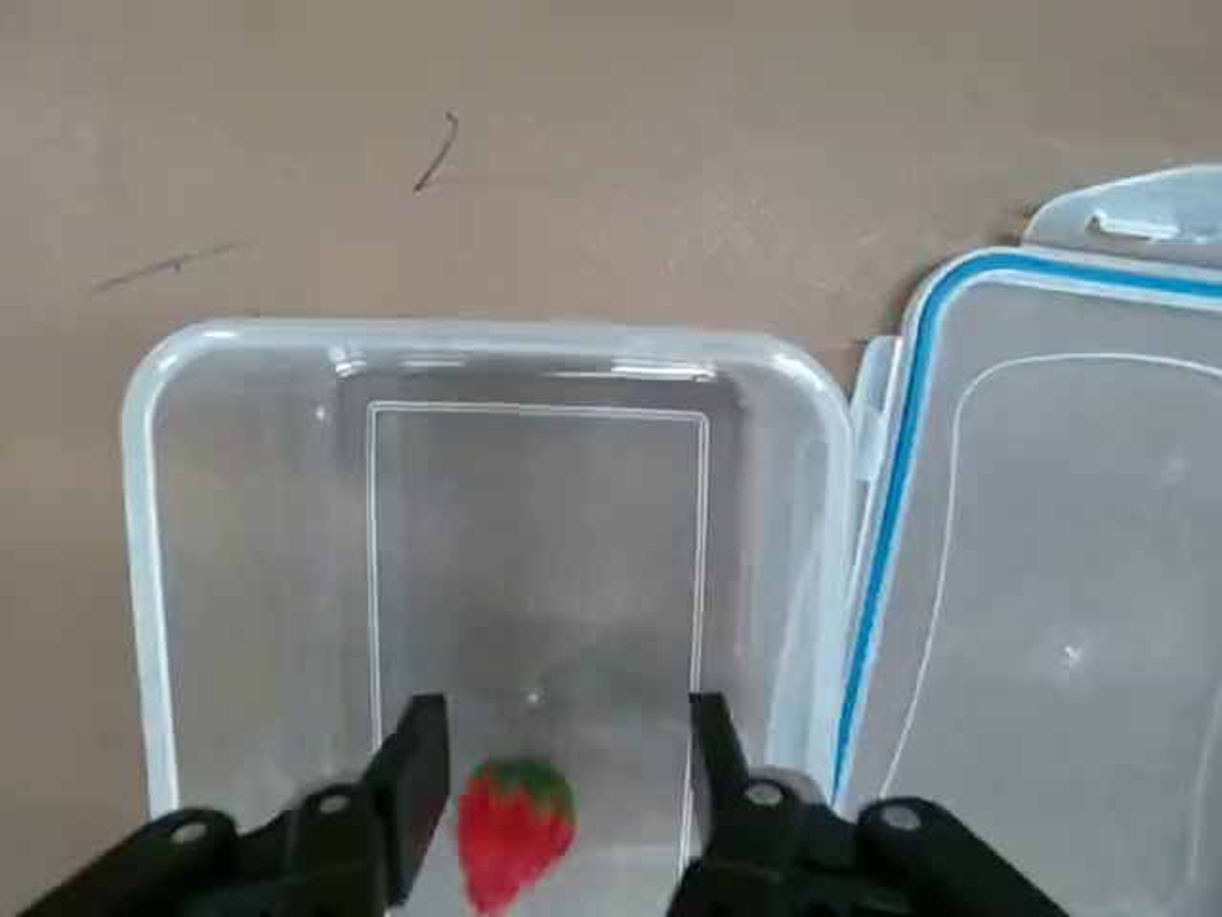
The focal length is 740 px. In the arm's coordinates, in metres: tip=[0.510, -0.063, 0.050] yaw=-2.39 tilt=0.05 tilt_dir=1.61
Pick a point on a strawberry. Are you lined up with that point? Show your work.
Strawberry: at (512, 833)
Going straight down, the gripper lands at: (588, 637)
Gap right in the picture ≈ -0.018 m
Gap up in the picture ≈ -0.042 m
Picture right, in the arm's axes = (cos(yaw), sin(yaw)) = (cos(-2.39), sin(-2.39)) = (-0.731, -0.683)
Picture up, in the arm's axes = (-sin(yaw), cos(yaw)) = (0.683, -0.731)
Move = gap right × picture right + gap up × picture up = -0.018 × (-0.731, -0.683) + (-0.042) × (0.683, -0.731) = (-0.016, 0.043) m
Goal = tip + move = (0.510, -0.063) + (-0.016, 0.043) = (0.494, -0.020) m
Distance to move = √((-0.016)² + 0.043²) = 0.046 m
Lined up (within 0.02 m)? 0.046 ≥ 0.02, so no
